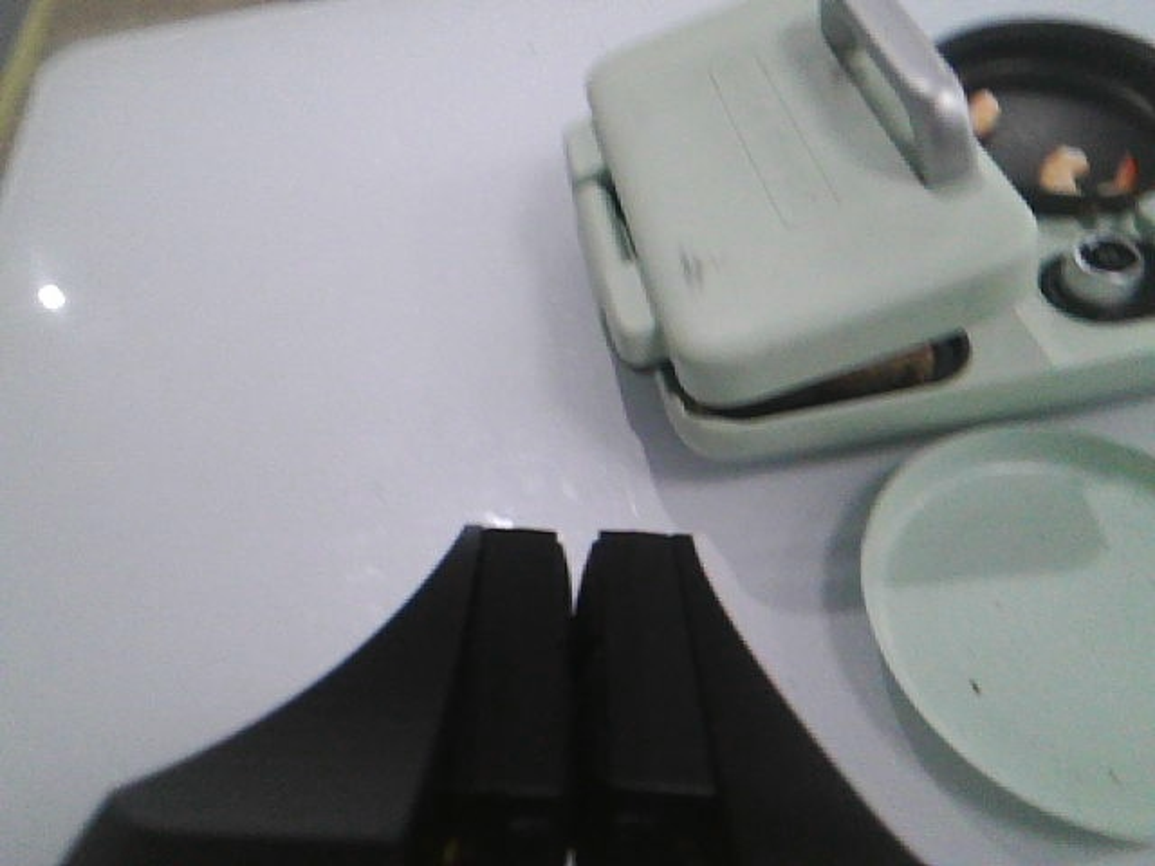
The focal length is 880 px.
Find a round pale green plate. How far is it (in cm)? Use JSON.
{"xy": [1007, 545], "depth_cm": 41.6}
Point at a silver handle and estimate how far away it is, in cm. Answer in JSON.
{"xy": [879, 27], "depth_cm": 39.8}
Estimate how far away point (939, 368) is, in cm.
41.7
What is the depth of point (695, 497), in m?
0.457
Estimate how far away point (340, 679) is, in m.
0.079
